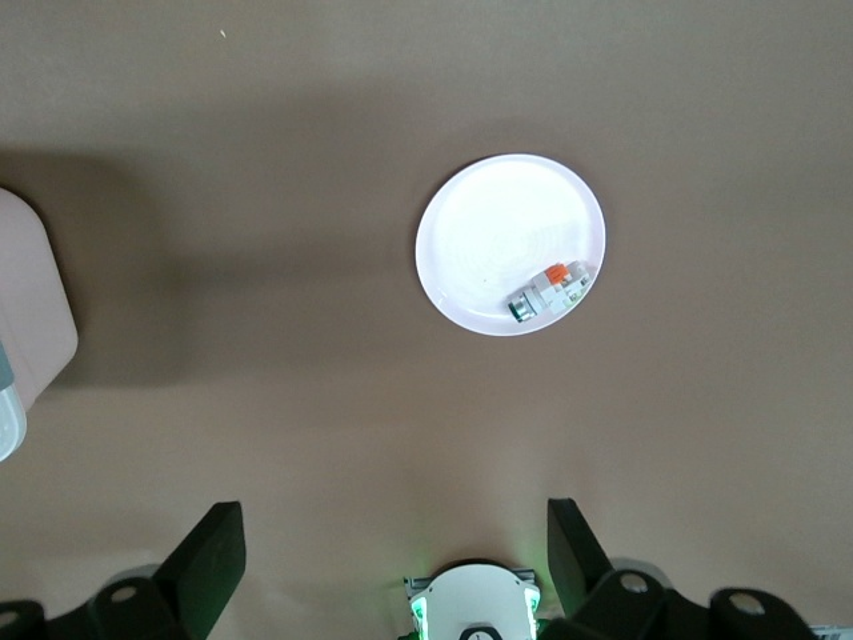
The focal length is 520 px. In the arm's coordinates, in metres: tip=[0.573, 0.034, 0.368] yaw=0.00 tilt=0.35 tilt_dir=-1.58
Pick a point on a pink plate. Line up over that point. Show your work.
Pink plate: pixel (485, 227)
Spot straight below the gripper: (415, 211)
Error right in the image ~ 0.068 m
Error up in the image ~ -0.016 m
Image right, in the arm's axes = (cos(yaw), sin(yaw)) = (cos(0.00), sin(0.00)) = (1.000, 0.000)
Image up, in the arm's axes = (-sin(yaw), cos(yaw)) = (0.000, 1.000)
Move = error right * image right + error up * image up = 0.068 * (1.000, 0.000) + (-0.016) * (0.000, 1.000) = (0.068, -0.016) m
Goal = tip + move = (0.573, 0.034) + (0.068, -0.016) = (0.641, 0.018) m
Length of the move = sqrt(0.068**2 + (-0.016)**2) = 0.070 m
Lined up to begin with (within 0.02 m)? 0.070 >= 0.02, so no
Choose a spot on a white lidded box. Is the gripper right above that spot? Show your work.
White lidded box: pixel (27, 308)
Spot straight below the gripper: (415, 211)
Error right in the image ~ -0.336 m
Error up in the image ~ -0.058 m
Image right, in the arm's axes = (cos(yaw), sin(yaw)) = (cos(0.00), sin(0.00)) = (1.000, 0.000)
Image up, in the arm's axes = (-sin(yaw), cos(yaw)) = (0.000, 1.000)
Move = error right * image right + error up * image up = -0.336 * (1.000, 0.000) + (-0.058) * (0.000, 1.000) = (-0.336, -0.058) m
Goal = tip + move = (0.573, 0.034) + (-0.336, -0.058) = (0.237, -0.024) m
Length of the move = sqrt((-0.336)**2 + (-0.058)**2) = 0.341 m
Lined up (within 0.02 m)? 0.341 >= 0.02, so no
